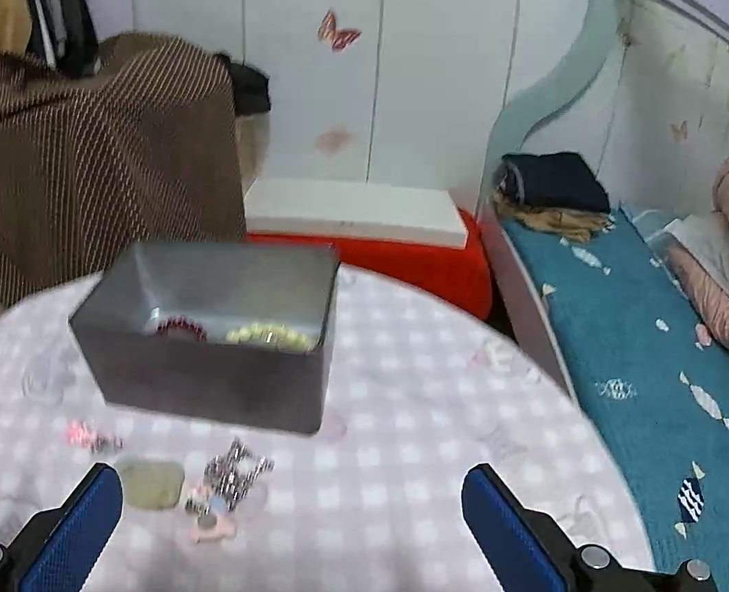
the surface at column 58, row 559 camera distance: 5.5 centimetres.
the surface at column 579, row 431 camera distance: 24.9 centimetres.
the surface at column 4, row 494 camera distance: 16.0 centimetres.
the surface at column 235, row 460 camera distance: 21.1 centimetres.
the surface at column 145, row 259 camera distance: 26.4 centimetres.
